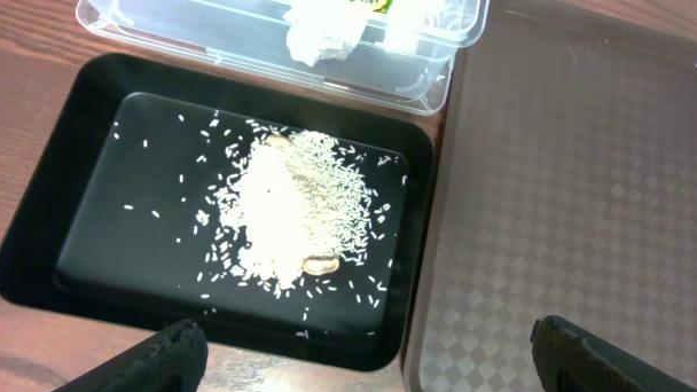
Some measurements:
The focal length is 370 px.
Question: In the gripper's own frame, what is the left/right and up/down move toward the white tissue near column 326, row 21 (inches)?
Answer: Go 1 in left and 3 in up.

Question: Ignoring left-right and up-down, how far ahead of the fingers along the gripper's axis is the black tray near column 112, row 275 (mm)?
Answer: 156 mm forward.

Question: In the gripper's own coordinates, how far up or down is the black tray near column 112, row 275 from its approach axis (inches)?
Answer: You'd move 4 in down.

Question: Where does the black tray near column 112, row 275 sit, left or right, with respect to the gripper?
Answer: The answer is left.

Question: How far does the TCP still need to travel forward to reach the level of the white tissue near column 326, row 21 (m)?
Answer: Around 0.21 m to go.

